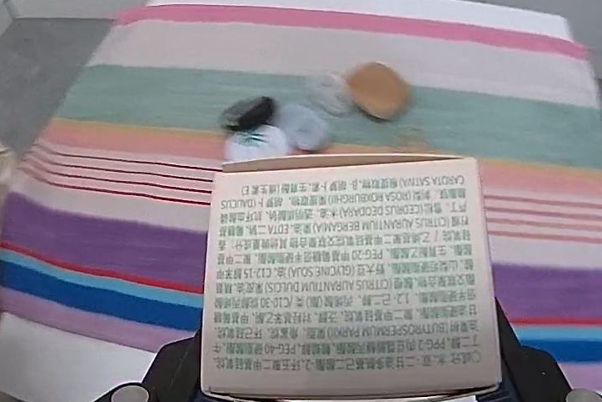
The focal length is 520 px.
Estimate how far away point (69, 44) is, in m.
1.251
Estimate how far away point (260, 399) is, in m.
0.083
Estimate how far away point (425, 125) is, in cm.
50.8
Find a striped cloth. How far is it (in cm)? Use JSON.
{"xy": [106, 213], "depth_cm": 43.9}
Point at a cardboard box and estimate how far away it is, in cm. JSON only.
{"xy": [346, 269], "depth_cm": 9.0}
